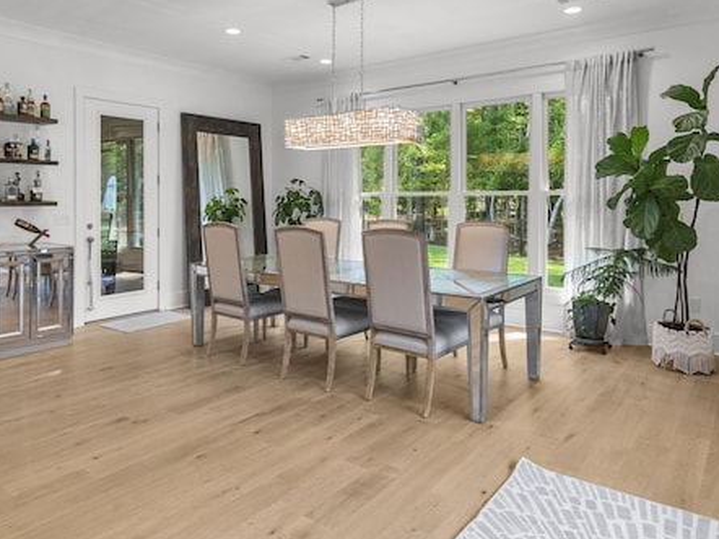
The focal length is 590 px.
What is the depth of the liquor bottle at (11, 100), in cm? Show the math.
Edges: (9, 82), (11, 114)
Actual span ≈ 27.2 cm
Apparent span = √((11 − 9)² + (114 − 82)²) = 32 px
Depth = focal length × actual span ÷ apparent span = 590 × 27.2 ÷ 32 = 501.5 cm
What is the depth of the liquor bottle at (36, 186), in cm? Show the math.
Edges: (37, 170), (37, 202)
Actual span ≈ 29.0 cm
Apparent span = 202 − 170 = 32 px
Depth = focal length × actual span ÷ apparent span = 590 × 29.0 ÷ 32 = 534.7 cm
